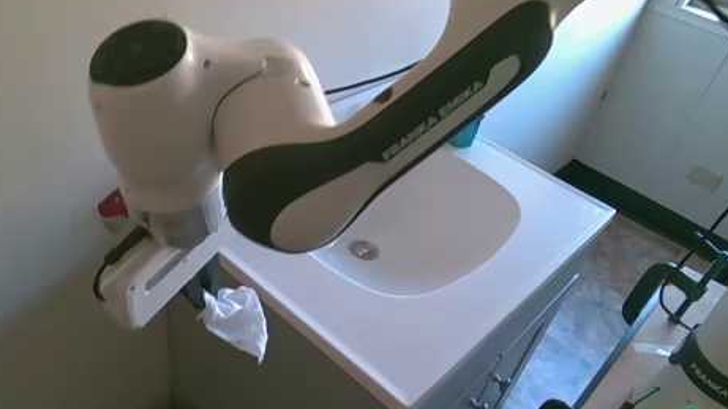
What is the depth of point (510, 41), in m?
0.39
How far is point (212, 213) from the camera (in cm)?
53.6
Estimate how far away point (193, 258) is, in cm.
60.1
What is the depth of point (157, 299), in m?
0.58
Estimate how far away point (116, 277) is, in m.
0.54
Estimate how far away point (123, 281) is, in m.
0.53
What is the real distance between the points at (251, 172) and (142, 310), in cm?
22.4
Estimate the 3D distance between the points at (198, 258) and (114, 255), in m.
0.10
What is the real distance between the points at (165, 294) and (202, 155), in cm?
16.9
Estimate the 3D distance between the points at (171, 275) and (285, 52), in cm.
23.4
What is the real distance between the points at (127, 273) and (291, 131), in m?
0.21
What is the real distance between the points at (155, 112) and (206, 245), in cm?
20.1
